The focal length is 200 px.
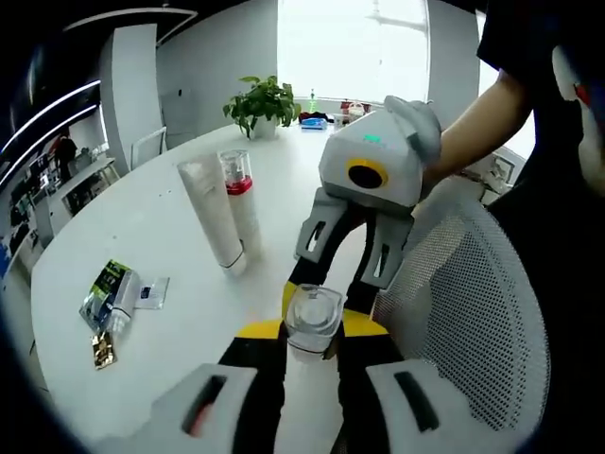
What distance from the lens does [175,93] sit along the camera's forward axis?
2262mm

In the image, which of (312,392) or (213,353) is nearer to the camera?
(312,392)

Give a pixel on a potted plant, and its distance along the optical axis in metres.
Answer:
(260,99), 0.771 metres

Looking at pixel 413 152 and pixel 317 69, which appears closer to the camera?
pixel 413 152

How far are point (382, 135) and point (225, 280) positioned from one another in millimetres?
276

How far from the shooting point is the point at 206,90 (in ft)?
7.200

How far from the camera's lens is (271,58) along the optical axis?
1.797 m

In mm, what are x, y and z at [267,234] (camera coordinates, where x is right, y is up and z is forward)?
(-70, -14, 363)

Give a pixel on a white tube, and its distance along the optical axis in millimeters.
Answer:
(212, 213), 206 millimeters

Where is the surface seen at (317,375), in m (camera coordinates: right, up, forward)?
(0.012, -0.164, 0.176)

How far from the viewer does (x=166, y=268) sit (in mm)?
286

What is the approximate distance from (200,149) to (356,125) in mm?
980

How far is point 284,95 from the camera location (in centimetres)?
82.2

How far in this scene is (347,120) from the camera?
1179 millimetres

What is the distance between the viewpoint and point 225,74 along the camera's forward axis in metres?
2.009

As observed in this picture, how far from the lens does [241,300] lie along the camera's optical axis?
253 millimetres

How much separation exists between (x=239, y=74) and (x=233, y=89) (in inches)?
9.43

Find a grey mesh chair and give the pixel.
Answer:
(473, 312)

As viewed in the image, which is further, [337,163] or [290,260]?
[290,260]

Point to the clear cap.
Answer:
[313,317]

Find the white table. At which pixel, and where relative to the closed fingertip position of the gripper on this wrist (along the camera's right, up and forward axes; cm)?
[161, 227], offset (-33.3, 4.8, 24.9)

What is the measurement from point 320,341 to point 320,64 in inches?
101.54
